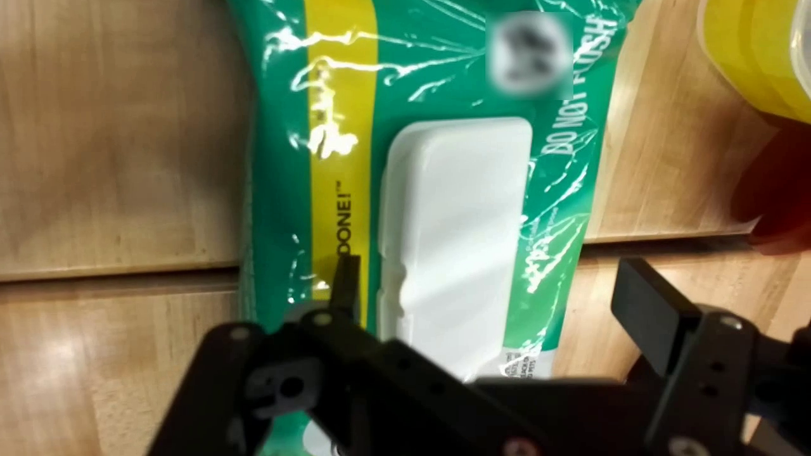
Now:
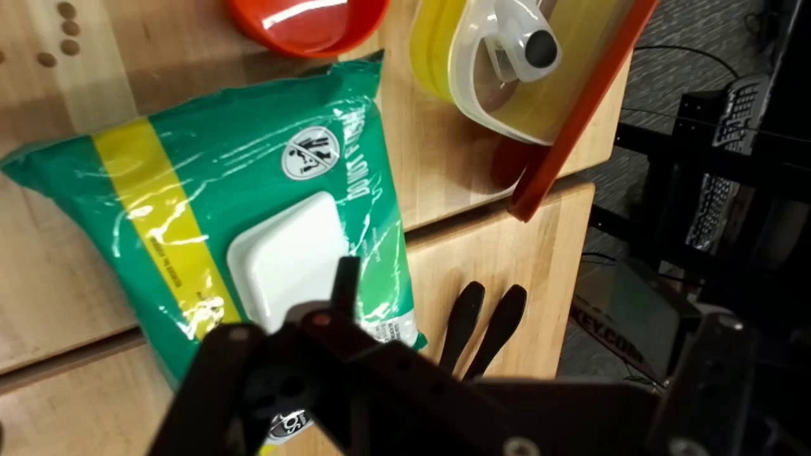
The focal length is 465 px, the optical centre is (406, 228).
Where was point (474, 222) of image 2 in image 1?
[694, 256]
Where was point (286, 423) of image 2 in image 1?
hidden
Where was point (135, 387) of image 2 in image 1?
hidden
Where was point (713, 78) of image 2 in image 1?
out of view
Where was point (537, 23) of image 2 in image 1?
out of view
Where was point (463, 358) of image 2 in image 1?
hidden
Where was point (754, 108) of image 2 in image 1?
out of view
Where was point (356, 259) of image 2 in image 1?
moved
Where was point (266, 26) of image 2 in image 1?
out of view
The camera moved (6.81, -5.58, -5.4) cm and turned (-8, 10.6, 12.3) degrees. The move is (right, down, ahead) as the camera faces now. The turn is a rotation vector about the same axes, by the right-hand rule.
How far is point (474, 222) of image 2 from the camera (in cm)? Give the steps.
Same point in image 1: (694, 256)
Lens distortion: small
Without the rotation = (694, 256) rotated by (8, -10.6, -12.3) degrees = (581, 143)
Disparity in x = 581 - 474 = 107 px
Pixels from centre = 581 - 406 = 175 px
Depth = (focal length · move right - pixels from centre · move ahead) / disparity = (465 · 6.81 - 175 · (-5.4)) / 107 = (3166.65 - (-945)) / 107 = 4111.65 / 107 = 38.4 cm
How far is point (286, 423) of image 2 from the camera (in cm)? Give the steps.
Same point in image 1: hidden, so can't triangulate
Depth ≈ 29.0 cm
